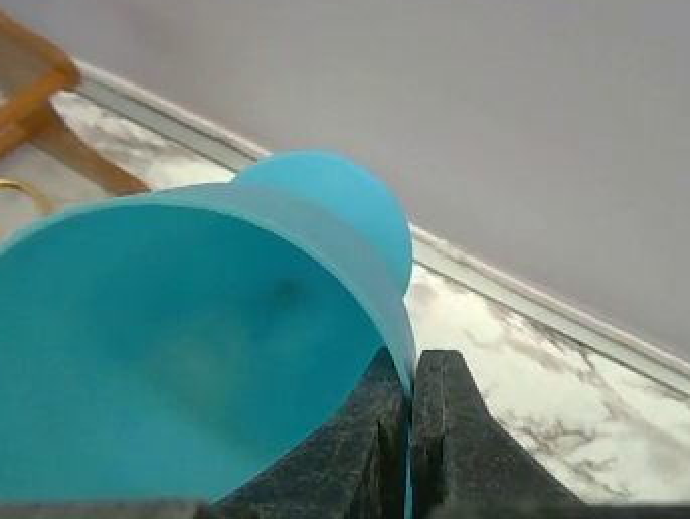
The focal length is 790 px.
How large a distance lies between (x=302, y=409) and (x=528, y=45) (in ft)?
1.358

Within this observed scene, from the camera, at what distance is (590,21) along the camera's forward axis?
1.634ft

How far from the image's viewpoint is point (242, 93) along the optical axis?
803mm

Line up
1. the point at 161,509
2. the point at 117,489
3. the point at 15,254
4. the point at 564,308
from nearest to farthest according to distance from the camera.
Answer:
1. the point at 161,509
2. the point at 15,254
3. the point at 117,489
4. the point at 564,308

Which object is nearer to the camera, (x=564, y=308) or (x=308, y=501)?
(x=308, y=501)

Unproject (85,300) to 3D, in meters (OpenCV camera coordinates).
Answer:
(-0.051, 0.008, 0.167)

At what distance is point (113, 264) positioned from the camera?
0.546ft

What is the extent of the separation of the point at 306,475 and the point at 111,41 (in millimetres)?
868

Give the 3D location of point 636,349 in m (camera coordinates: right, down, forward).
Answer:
(0.259, 0.080, 0.677)

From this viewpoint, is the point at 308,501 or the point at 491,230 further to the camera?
the point at 491,230

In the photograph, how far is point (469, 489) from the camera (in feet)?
0.265

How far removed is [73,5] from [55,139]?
0.546 feet

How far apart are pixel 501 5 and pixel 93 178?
0.465 metres

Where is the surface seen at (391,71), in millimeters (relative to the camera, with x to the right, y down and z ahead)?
(39, -154, 650)

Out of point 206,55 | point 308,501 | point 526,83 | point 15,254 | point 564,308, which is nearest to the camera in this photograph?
point 308,501

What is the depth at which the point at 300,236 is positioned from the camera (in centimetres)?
13.8

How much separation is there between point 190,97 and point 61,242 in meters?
0.747

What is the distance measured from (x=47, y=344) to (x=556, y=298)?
60.6 centimetres

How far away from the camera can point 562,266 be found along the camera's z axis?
69.3 centimetres

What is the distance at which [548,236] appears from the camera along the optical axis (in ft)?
2.215

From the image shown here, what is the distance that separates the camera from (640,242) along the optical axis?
61.1 cm

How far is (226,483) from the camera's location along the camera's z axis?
189mm
